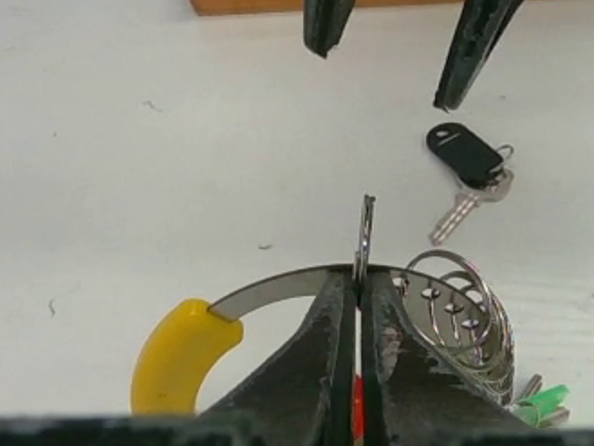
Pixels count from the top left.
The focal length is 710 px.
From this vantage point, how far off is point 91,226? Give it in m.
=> approx. 0.367 m
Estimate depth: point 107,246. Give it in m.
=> approx. 0.355 m
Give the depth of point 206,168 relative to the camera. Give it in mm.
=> approx. 373 mm
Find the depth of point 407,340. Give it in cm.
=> approx. 10.3 cm
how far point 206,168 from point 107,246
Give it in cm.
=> approx. 6.3 cm
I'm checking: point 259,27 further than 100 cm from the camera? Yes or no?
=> no
